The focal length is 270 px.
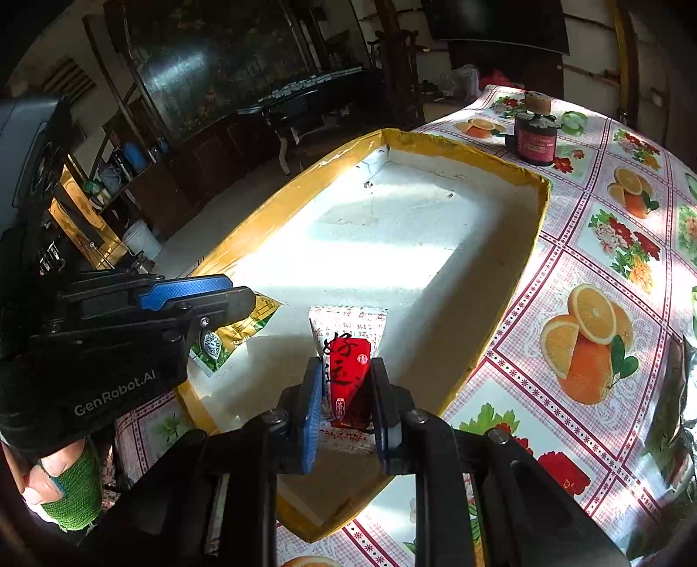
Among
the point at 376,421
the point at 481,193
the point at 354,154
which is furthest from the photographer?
the point at 354,154

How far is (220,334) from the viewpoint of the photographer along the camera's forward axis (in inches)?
5.68

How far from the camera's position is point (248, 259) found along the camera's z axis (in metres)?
0.211

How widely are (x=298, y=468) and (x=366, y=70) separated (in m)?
1.906

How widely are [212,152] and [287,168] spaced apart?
0.888 metres

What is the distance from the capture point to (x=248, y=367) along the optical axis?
17.1 cm

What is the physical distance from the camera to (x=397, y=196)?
240 mm

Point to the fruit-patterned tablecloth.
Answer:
[610, 270]

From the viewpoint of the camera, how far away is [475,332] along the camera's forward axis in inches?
5.74

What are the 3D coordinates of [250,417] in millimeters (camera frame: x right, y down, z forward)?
(-59, 76, 148)

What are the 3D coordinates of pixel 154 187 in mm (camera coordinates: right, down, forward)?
(-1826, -1024, 1937)

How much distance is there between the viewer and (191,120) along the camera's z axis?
6.188ft

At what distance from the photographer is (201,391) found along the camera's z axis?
162 mm

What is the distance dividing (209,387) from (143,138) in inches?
111.49

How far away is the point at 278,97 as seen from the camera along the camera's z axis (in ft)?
4.303

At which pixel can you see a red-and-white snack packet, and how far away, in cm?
(349,371), 10.9 cm

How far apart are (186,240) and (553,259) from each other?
244.5 centimetres

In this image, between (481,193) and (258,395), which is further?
(481,193)

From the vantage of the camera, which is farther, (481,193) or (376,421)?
(481,193)
